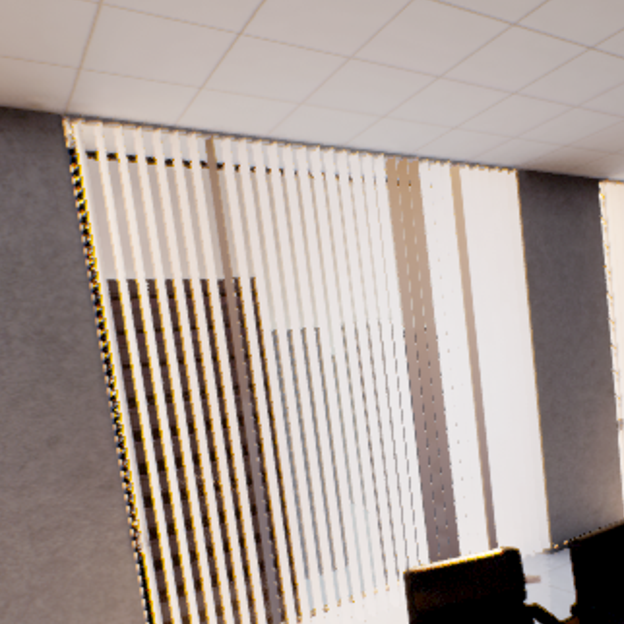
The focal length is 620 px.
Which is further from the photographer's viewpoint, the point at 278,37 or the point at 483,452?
the point at 483,452

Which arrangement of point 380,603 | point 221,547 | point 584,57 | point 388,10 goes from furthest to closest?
point 221,547 > point 380,603 > point 584,57 > point 388,10

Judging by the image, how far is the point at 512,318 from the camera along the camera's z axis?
4.80 meters

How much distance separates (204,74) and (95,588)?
2460 millimetres

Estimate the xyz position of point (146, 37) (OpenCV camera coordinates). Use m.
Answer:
(-0.59, -1.00, 2.76)

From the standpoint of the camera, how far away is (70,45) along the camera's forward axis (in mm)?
2799

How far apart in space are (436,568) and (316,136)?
2.61m

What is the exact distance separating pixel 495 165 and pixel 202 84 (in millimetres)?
2338

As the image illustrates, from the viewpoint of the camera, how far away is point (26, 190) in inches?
129

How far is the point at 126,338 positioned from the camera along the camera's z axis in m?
59.5

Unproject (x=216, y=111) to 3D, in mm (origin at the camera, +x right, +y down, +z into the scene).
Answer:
(-433, -949, 3464)

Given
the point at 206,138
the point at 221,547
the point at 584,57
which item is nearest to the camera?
the point at 584,57

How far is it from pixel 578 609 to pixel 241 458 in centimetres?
6202

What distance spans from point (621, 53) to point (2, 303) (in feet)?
10.2

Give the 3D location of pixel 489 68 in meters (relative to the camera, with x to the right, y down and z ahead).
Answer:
(0.88, -1.13, 3.14)

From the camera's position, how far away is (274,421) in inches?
2527

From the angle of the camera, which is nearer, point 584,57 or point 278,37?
point 278,37

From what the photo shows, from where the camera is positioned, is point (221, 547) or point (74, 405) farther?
point (221, 547)

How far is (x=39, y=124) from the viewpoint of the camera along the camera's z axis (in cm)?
336

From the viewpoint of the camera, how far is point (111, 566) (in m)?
3.14

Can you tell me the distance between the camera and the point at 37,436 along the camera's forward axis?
123 inches

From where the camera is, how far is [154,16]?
2621mm

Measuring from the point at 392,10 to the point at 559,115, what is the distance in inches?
63.5
